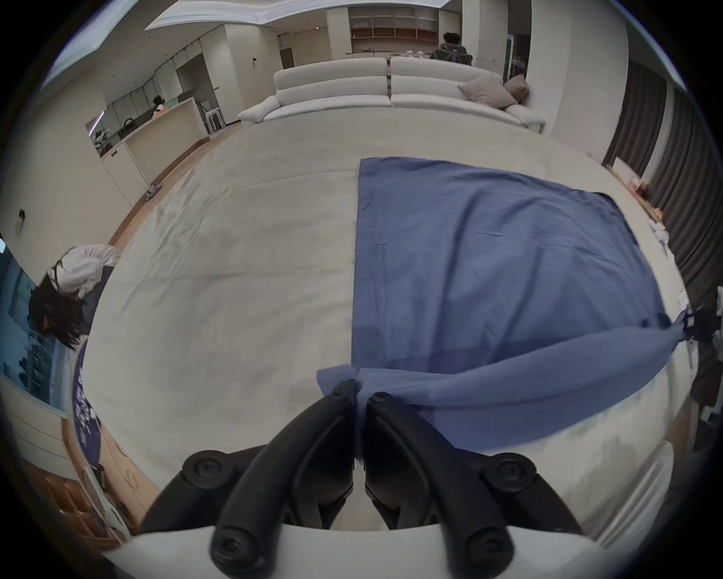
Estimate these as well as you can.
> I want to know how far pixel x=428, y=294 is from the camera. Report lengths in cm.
20 cm
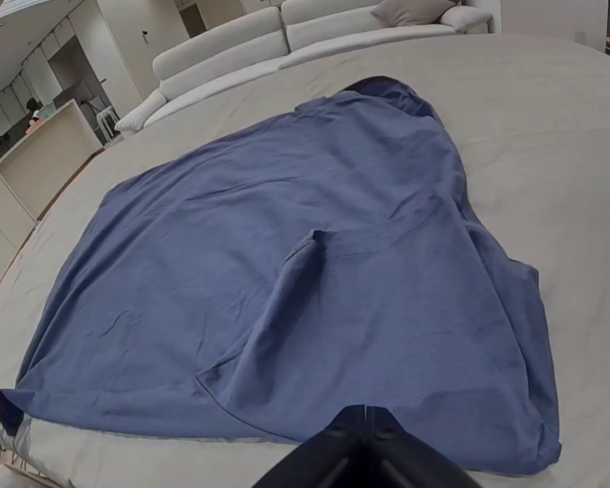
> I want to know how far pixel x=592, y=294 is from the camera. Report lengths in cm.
16 cm
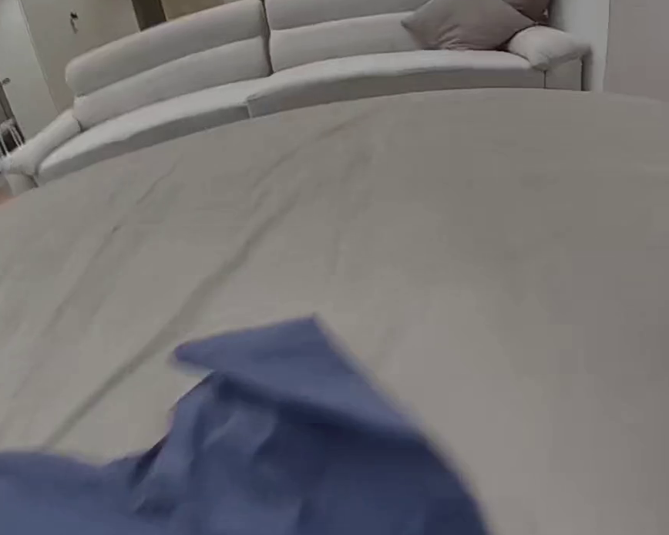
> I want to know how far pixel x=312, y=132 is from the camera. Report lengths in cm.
66 cm
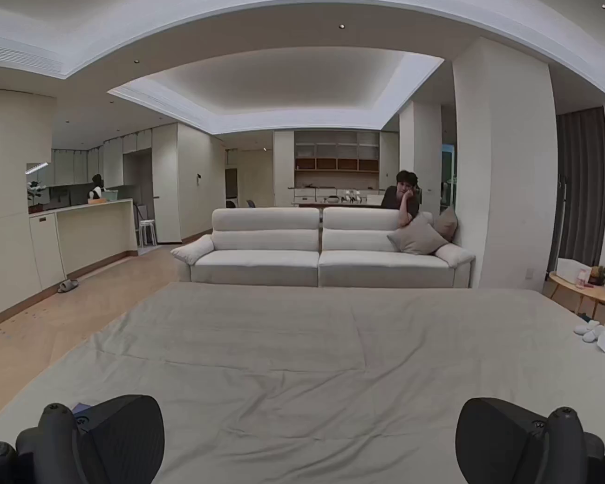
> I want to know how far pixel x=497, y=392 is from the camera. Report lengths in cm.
44 cm
